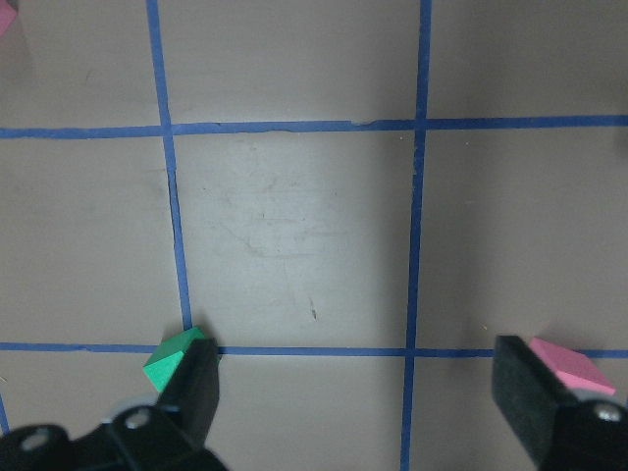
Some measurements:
### Where along the depth axis is pixel (31, 66), counting from the camera?
roughly 42.4 cm

### If I drew a straight line from pixel (31, 66) to pixel (580, 37), how long would it be?
roughly 49.2 cm

### Along the viewing direction, how far away is pixel (153, 417)?
roughly 10.0 cm

### What's the 3D distance pixel (153, 417) to pixel (394, 50)?
roughly 37.8 cm

### What's farther from the viewpoint: pixel (440, 359) or pixel (477, 129)?
pixel (440, 359)

### Give the depth of pixel (580, 37) relative to the camera.
roughly 39.2 cm

### Kindly provide the distance between pixel (440, 359) and pixel (588, 159).
roughly 24.4 cm

